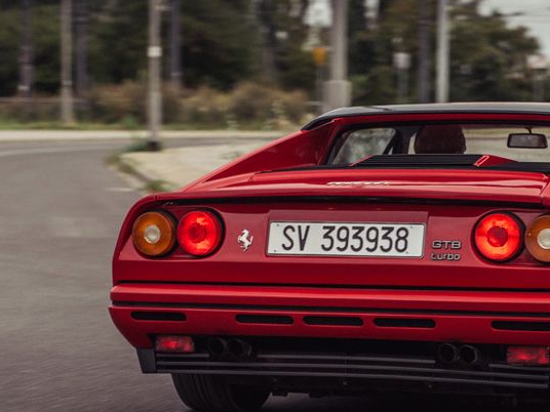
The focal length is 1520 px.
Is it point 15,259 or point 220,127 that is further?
point 220,127

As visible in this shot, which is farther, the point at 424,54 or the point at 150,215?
the point at 424,54

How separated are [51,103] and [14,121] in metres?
1.96

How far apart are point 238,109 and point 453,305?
60.0 m

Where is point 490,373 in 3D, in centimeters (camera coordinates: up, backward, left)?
(-58, -525, -75)

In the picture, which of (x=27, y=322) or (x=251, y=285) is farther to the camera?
(x=27, y=322)

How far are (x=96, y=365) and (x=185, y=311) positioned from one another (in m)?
2.20

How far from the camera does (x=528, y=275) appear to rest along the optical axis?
5.16 m

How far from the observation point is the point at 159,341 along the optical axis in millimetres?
5703

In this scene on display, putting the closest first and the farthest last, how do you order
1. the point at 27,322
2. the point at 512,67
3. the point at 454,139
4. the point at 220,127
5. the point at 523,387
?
the point at 523,387 → the point at 454,139 → the point at 27,322 → the point at 220,127 → the point at 512,67

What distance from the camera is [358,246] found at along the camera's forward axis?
5.35 m

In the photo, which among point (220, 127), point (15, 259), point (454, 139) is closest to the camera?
point (454, 139)

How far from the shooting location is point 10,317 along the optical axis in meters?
9.66

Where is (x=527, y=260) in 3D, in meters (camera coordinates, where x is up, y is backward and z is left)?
(-0.19, -5.20, -0.86)

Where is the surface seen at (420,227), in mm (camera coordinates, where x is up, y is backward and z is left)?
(-73, -5303, -506)

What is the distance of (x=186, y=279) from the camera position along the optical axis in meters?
5.63

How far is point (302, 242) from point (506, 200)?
0.75m

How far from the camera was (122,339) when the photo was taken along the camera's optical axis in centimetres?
861

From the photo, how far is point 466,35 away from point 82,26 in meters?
19.5

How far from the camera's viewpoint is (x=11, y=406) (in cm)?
640

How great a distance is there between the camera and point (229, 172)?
20.8ft

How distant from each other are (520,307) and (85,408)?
6.94 ft

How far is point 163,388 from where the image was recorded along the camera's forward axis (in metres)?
6.95
